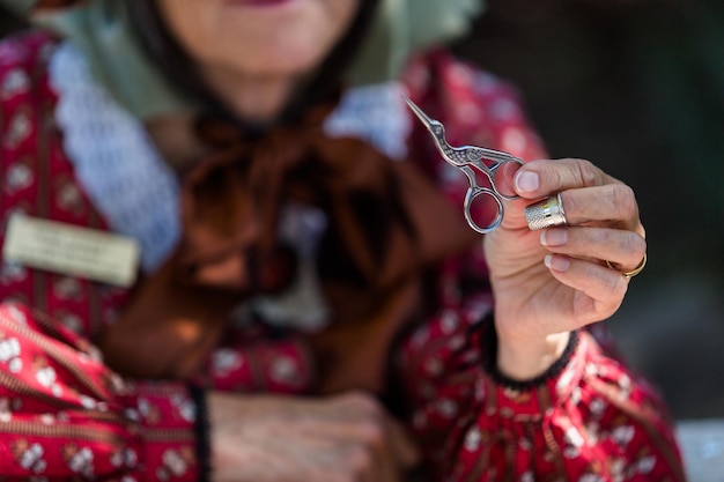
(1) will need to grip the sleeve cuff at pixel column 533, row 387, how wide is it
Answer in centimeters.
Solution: 7.0
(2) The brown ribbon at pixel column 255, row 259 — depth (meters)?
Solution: 1.273
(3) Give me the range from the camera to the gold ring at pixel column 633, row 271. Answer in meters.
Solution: 0.956
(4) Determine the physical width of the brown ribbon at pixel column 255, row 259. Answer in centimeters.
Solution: 29.4
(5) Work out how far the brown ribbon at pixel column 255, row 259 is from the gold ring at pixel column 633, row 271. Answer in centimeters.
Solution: 40.1
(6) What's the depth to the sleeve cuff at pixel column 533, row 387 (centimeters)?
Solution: 103.9
